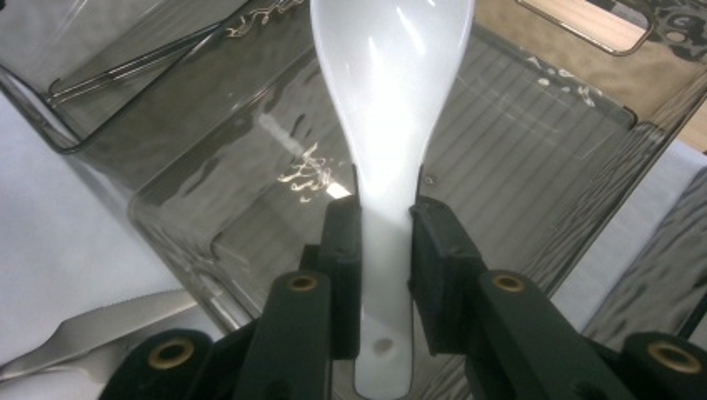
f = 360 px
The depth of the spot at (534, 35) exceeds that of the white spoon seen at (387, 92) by 16.0 centimetres.
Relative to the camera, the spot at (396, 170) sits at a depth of 9.1 centimetres.
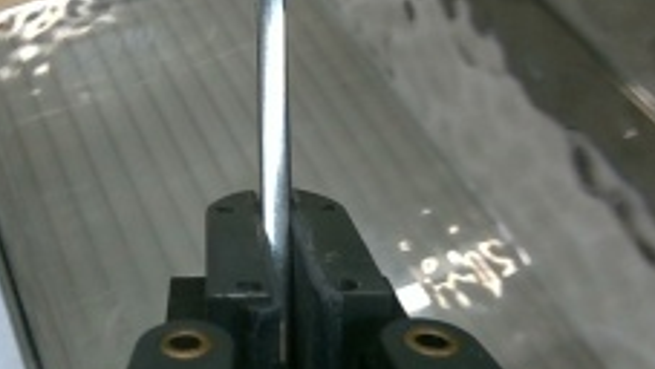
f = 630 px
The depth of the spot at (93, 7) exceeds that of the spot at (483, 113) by 4.1 centimetres.
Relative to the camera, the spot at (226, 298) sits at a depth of 7.8 centimetres.
